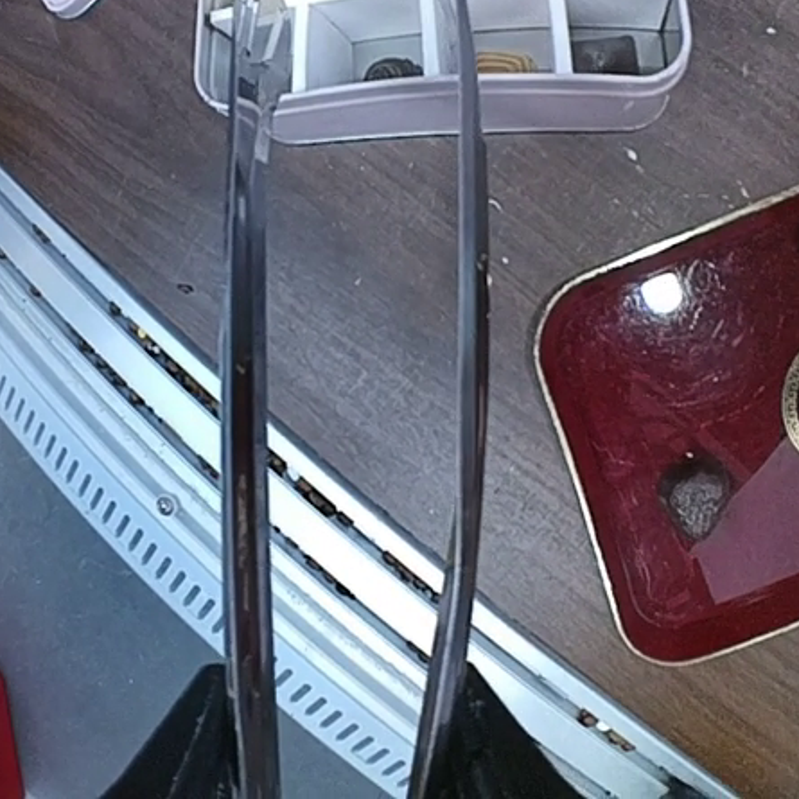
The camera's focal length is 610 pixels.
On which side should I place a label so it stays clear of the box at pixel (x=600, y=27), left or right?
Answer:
Left
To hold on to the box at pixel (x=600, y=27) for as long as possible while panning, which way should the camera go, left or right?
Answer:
Right
